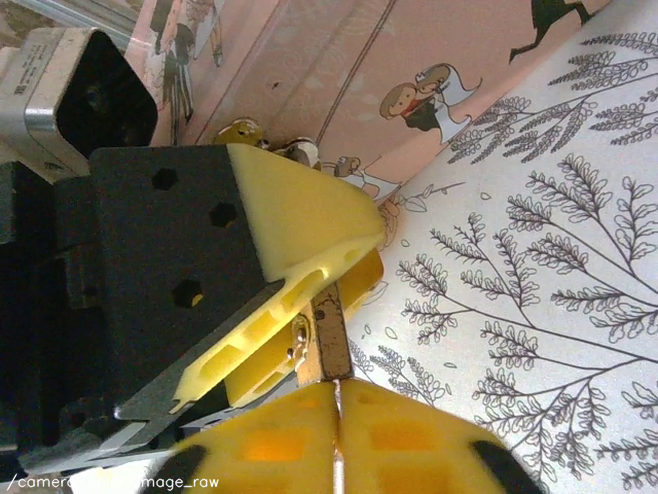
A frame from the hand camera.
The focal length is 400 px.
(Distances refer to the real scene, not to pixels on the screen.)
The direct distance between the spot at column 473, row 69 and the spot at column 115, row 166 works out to 10.9 centimeters.
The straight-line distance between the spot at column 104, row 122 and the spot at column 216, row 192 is 7.6 centimeters.
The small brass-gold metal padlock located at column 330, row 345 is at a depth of 9.3 centimeters.
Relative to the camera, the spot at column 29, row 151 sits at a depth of 12.1 centimeters.
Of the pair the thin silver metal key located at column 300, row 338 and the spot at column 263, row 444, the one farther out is the thin silver metal key located at column 300, row 338.
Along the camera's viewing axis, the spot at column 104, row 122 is 13.3 centimeters out.
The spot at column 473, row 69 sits 12.8 centimeters from the camera.
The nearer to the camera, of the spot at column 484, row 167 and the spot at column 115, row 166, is the spot at column 115, row 166.
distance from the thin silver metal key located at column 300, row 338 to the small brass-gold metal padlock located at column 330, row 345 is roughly 1.1 centimeters
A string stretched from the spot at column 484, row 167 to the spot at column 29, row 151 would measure 14.8 centimeters.
